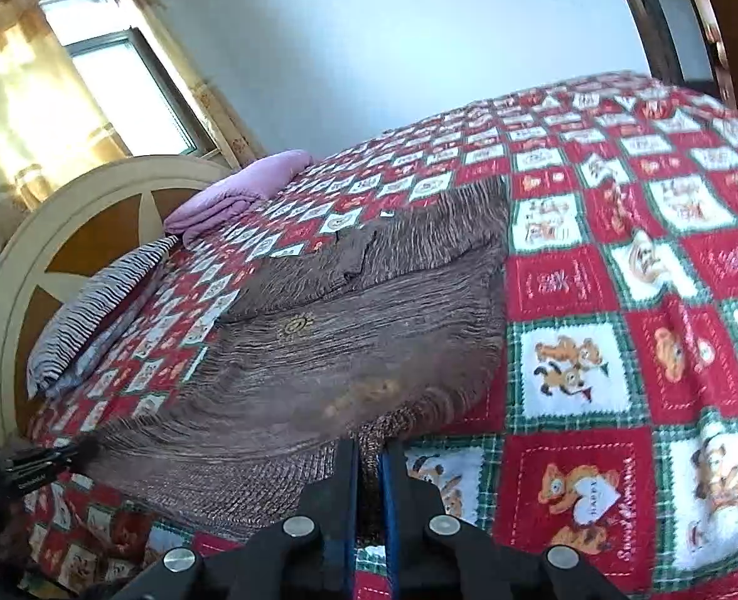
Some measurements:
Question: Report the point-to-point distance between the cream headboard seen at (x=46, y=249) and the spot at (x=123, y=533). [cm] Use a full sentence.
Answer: distance from the cream headboard seen at (x=46, y=249) to the spot at (x=123, y=533) is roughly 120.6cm

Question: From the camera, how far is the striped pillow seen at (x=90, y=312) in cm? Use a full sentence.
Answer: From the viewpoint of this photo, the striped pillow seen at (x=90, y=312) is 82.7cm away.

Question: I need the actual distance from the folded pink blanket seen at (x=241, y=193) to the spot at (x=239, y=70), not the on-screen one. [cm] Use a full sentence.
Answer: The distance of the folded pink blanket seen at (x=241, y=193) from the spot at (x=239, y=70) is about 137.3cm.

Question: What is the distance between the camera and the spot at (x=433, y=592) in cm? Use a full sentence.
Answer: The distance from the camera to the spot at (x=433, y=592) is 5.5cm.

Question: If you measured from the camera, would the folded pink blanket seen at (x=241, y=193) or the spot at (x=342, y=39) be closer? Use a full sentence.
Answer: Between the folded pink blanket seen at (x=241, y=193) and the spot at (x=342, y=39), the one closer to the camera is the folded pink blanket seen at (x=241, y=193).

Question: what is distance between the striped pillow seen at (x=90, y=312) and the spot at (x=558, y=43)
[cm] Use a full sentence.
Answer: From the striped pillow seen at (x=90, y=312) to the spot at (x=558, y=43) it is 241.5cm.

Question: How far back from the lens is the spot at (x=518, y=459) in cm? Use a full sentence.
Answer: The spot at (x=518, y=459) is at a depth of 20.2cm.

